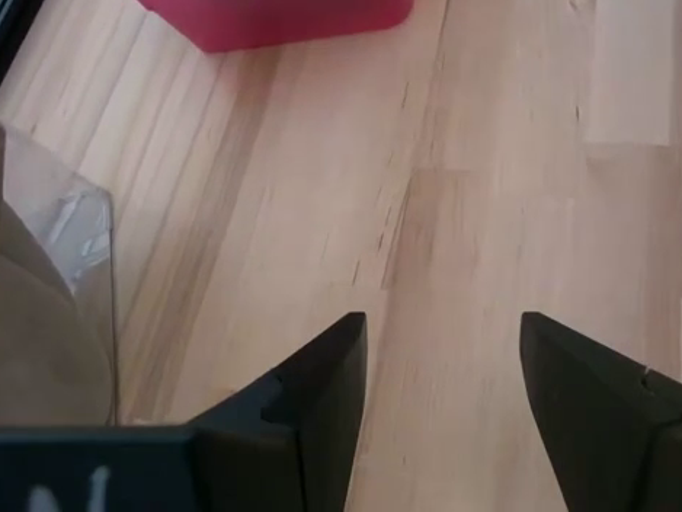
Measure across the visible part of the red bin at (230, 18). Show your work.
Physical size ≈ 16.7 cm
Edge pixels: (167, 20), (402, 20)
Apparent size = 402 - 167 = 235 px
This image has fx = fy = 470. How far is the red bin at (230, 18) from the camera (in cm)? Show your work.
Distance = focal length * physical size / apparent size = 470 * 16.7 / 235 = 33.4 cm
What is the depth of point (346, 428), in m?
0.085
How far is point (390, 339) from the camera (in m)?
0.246
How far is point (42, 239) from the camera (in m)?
0.325
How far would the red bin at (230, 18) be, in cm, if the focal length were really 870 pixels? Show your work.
Distance = focal length * physical size / apparent size = 870 * 16.7 / 235 = 61.8 cm
